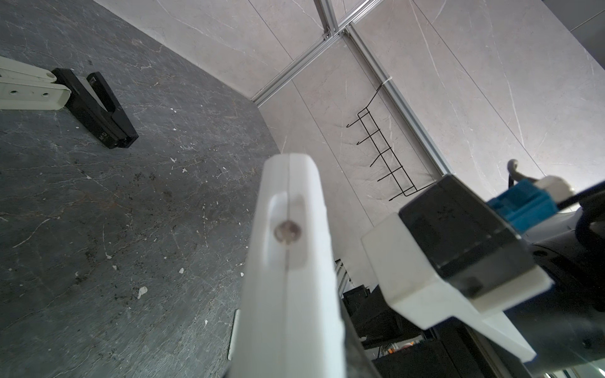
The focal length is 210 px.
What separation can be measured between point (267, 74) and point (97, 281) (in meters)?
0.83

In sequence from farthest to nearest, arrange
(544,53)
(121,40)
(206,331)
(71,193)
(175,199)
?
(544,53) → (121,40) → (175,199) → (206,331) → (71,193)

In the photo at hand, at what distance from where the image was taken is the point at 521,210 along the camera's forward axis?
0.243 ft

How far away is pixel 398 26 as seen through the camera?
2.561 feet

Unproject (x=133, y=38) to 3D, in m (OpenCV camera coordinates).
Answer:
(-0.356, -0.277, 0.446)

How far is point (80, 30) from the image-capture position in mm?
345

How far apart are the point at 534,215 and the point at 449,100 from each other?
0.81m

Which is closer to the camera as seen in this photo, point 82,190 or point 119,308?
point 119,308

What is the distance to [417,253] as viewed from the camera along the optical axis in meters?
0.07

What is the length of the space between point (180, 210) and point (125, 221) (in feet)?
0.26

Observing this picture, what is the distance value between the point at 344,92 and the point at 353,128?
145 mm

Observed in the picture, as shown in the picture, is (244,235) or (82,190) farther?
(244,235)

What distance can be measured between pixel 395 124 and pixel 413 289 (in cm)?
79.8

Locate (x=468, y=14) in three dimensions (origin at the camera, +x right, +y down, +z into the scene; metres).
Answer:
(0.556, -0.513, 0.705)

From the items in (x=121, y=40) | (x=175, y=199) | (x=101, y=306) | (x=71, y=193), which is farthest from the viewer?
(x=121, y=40)

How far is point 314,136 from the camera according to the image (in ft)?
2.90

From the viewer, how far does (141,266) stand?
25.3 centimetres

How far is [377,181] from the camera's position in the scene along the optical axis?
792 millimetres

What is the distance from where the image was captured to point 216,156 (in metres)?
0.49

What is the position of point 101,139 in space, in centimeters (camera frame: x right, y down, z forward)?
(-26.7, -4.9, 28.1)

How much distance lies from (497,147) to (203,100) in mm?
894

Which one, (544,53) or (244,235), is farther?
(544,53)

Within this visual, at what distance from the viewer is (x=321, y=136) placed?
87.2 cm
